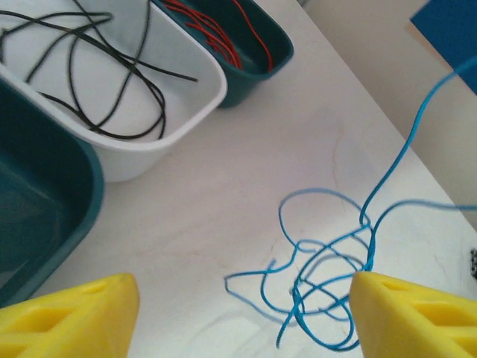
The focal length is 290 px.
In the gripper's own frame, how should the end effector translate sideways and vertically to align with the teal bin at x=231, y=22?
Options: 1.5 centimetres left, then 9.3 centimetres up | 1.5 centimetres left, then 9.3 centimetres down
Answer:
1.5 centimetres left, then 9.3 centimetres up
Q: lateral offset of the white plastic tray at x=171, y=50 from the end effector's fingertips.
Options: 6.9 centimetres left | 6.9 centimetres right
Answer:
6.9 centimetres left
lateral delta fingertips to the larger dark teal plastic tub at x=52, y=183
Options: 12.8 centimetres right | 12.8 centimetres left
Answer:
12.8 centimetres left
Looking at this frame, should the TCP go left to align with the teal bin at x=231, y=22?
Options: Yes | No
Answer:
Yes
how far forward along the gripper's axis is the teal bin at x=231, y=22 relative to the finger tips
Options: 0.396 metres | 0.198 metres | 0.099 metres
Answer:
0.396 metres
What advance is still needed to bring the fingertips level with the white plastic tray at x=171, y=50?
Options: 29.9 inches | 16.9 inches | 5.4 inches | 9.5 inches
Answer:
9.5 inches
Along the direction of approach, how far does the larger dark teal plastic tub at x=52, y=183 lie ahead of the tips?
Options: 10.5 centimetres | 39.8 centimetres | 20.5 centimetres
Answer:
10.5 centimetres
